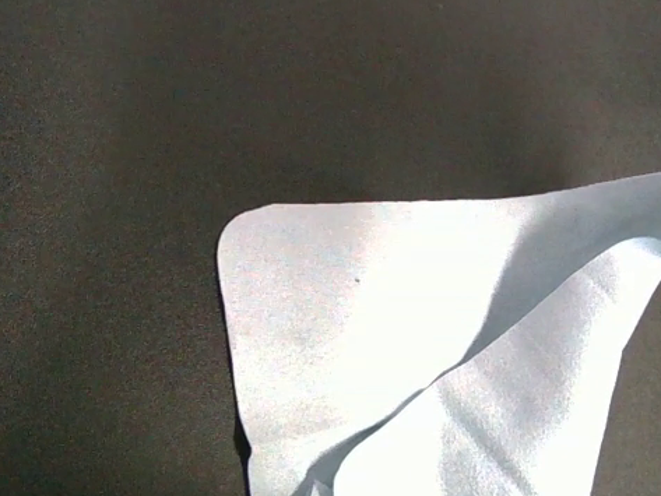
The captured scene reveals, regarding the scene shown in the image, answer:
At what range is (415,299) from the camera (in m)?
0.150

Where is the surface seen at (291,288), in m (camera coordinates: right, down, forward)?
(-0.009, 0.009, 0.134)

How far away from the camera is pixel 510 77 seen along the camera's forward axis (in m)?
0.184

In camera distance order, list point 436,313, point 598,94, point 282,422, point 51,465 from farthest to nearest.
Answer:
point 598,94 → point 436,313 → point 282,422 → point 51,465

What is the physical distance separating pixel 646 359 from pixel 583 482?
6.1cm

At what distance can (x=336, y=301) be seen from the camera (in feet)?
0.457

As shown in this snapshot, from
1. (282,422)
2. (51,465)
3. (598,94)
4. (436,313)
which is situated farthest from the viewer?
(598,94)

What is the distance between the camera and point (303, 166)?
5.63 inches

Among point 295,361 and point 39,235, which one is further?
point 295,361

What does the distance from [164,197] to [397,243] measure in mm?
58

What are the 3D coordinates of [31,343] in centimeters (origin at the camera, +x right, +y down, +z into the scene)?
(-5.5, 1.7, 10.6)

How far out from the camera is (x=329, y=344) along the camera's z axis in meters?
0.136

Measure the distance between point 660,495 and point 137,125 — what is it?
0.570 ft

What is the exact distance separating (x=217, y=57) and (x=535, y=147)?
0.097 m

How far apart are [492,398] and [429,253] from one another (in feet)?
0.124

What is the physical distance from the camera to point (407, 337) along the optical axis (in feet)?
0.480

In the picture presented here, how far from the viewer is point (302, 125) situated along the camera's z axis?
0.145 meters

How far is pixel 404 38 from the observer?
0.548 feet

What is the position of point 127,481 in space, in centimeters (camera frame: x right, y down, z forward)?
(-3.8, 4.4, 10.9)

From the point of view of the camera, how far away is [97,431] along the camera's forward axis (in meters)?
0.108

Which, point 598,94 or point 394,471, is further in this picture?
point 598,94

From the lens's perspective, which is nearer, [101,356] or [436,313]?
[101,356]

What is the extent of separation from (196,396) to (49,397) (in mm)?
28
